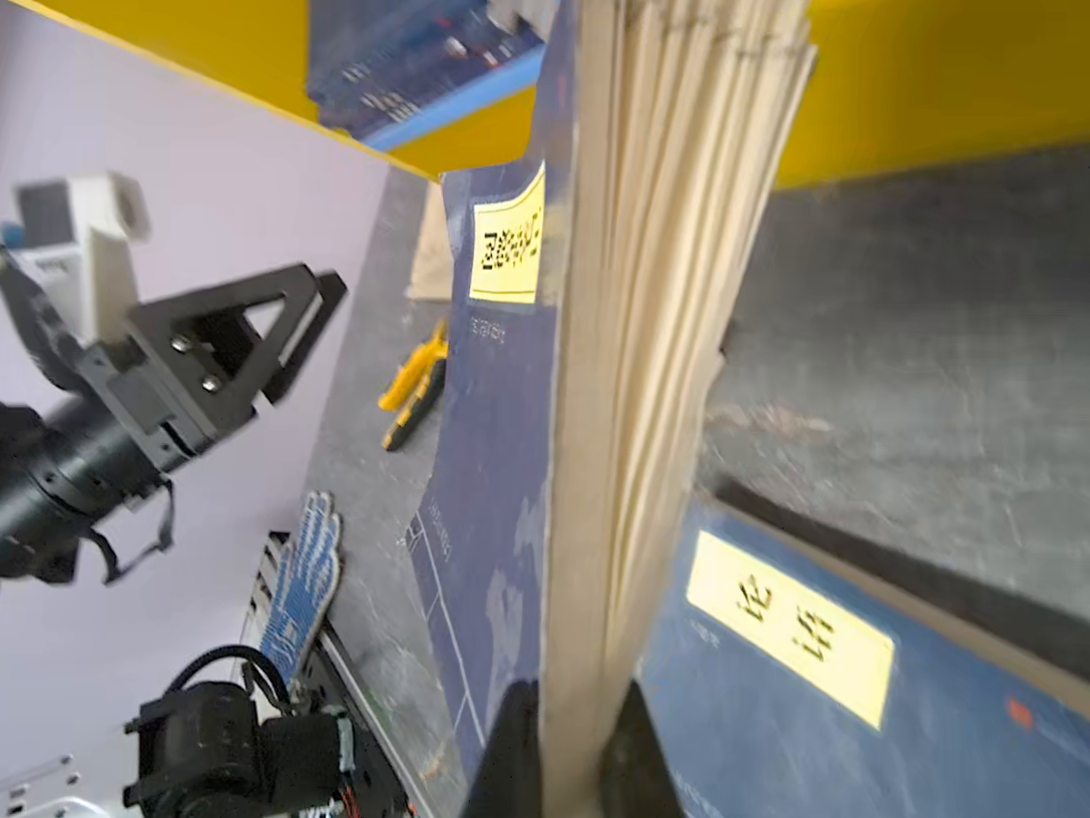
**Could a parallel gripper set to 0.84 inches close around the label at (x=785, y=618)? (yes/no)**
No

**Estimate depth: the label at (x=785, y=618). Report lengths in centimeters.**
27.4 centimeters or so.

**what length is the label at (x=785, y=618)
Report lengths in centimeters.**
Around 9.0 centimeters, longest side.

